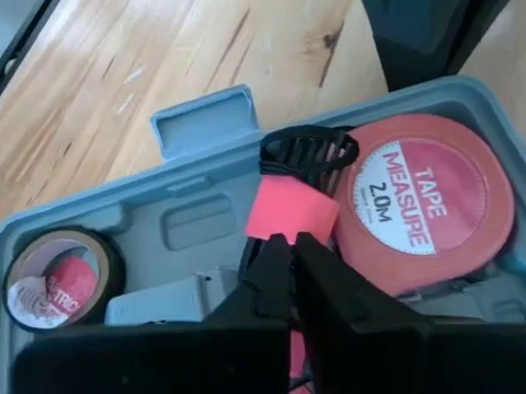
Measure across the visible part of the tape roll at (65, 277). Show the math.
Real span ≈ 4.6 cm
Opposite edges: (3, 287), (124, 268)
Span in pixels = √((124 - 3)² + (287 - 268)²) = 122 px
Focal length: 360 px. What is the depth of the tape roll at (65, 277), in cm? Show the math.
Distance = focal length × real span / span in pixels = 360 × 4.6 / 122 = 13.6 cm
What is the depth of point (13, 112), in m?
0.195
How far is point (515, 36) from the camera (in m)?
0.144
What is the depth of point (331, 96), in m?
0.150
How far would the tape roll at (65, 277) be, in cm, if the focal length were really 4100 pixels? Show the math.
Distance = focal length × real span / span in pixels = 4100 × 4.6 / 122 = 154.6 cm
